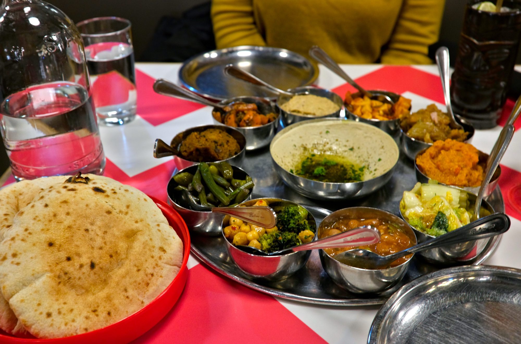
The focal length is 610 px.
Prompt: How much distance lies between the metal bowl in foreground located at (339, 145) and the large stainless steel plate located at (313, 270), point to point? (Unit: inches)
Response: 9 inches

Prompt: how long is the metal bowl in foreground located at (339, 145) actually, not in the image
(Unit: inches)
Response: 6 inches

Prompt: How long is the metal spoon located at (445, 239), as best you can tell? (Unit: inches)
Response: 7 inches

